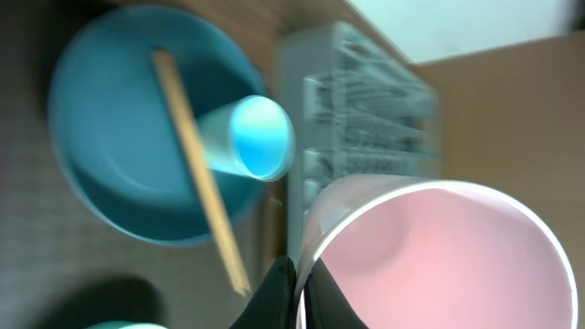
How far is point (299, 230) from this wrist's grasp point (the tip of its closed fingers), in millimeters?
304

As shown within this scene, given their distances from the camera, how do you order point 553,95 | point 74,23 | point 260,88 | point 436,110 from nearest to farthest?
point 74,23
point 260,88
point 553,95
point 436,110

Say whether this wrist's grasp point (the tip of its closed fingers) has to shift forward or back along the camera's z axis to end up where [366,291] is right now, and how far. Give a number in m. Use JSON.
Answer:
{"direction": "forward", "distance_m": 0.036}

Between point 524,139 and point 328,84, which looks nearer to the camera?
point 328,84

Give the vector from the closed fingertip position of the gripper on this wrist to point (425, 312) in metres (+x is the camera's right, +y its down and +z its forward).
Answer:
(0.052, 0.023, 0.019)

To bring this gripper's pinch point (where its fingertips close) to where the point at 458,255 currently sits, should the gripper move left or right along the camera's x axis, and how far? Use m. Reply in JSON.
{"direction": "right", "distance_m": 0.063}

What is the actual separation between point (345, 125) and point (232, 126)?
33.2 cm

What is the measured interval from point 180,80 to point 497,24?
0.747 m

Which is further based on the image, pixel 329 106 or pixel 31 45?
pixel 329 106

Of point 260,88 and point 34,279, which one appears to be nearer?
point 34,279

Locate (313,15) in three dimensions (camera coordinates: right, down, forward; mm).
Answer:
(33, -255, 507)

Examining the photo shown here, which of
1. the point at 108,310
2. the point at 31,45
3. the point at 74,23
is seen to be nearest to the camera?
the point at 31,45

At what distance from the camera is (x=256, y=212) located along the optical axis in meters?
0.392

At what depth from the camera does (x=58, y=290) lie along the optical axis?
0.738 ft

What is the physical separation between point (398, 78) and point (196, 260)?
1.613 ft

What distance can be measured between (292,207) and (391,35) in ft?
1.896

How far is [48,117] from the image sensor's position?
0.220 m

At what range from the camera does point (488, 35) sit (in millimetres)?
743

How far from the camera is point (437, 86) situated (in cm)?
89.3

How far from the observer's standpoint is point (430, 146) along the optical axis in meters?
0.747

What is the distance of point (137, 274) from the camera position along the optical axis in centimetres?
27.2

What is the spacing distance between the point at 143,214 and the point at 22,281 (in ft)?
0.288

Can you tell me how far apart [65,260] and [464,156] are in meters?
0.915

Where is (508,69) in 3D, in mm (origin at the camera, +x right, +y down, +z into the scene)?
(572, -255, 786)

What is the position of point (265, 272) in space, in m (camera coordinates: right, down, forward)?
(-0.039, 0.144, 0.398)

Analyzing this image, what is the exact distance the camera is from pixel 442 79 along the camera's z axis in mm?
884

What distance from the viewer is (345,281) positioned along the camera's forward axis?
135mm
